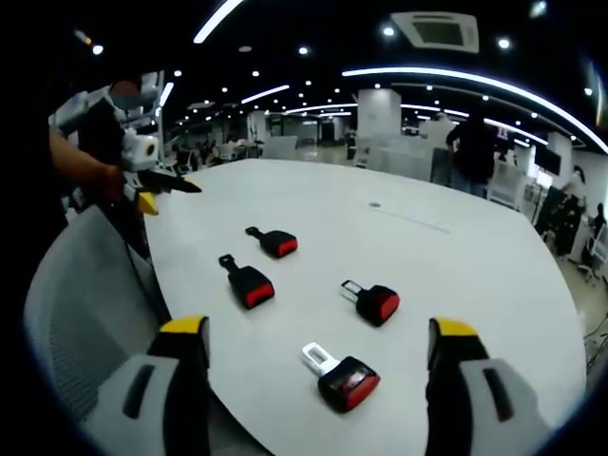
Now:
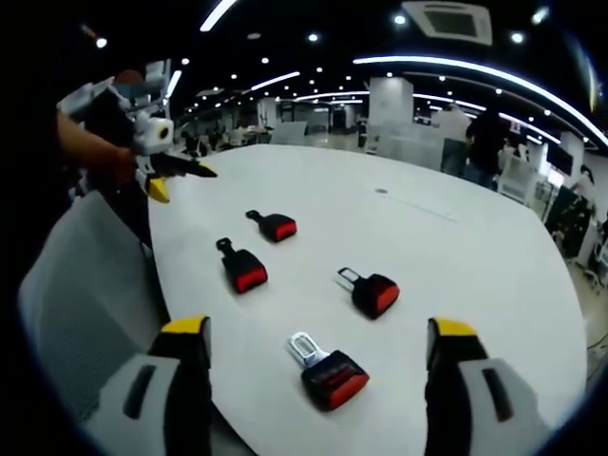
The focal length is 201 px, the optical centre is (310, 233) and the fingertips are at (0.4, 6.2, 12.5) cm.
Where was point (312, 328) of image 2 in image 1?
[321, 338]
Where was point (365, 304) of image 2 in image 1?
[369, 313]
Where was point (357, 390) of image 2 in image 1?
[370, 391]
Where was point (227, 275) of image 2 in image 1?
[234, 292]
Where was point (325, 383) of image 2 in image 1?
[342, 387]
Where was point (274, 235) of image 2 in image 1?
[275, 251]
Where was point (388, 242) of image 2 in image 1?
[384, 255]
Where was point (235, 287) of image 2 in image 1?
[243, 303]
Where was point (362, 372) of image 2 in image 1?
[374, 374]
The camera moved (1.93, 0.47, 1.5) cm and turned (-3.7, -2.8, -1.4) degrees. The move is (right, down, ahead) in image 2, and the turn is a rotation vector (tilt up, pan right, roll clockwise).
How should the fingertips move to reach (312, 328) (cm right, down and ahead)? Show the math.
Same point in image 1: (321, 338)
Lens distortion: too large to triangulate
Depth ≈ 20.8 cm
Right of the camera ≈ 0.1 cm
Down from the camera ≈ 10.7 cm
Offset = (right, down, depth) - fingertips = (0.1, 10.7, 20.8) - (0.4, 6.2, 12.5) = (-0.3, 4.5, 8.3) cm
If I closed now, would that point be between the fingertips? no
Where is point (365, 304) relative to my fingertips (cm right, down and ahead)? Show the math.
Same point in image 1: (369, 313)
Lens distortion: too large to triangulate
Depth ≈ 21.5 cm
Right of the camera ≈ 6.2 cm
Down from the camera ≈ 8.2 cm
Offset = (right, down, depth) - fingertips = (6.2, 8.2, 21.5) - (0.4, 6.2, 12.5) = (5.8, 2.0, 9.0) cm
If I closed now, would that point be between the fingertips? no
